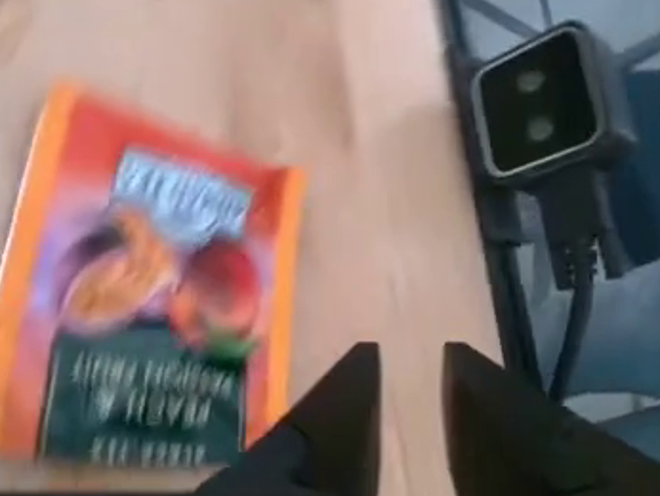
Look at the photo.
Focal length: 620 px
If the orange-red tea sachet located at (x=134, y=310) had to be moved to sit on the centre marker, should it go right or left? right
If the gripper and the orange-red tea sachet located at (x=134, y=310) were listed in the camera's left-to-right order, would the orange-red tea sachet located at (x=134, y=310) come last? no
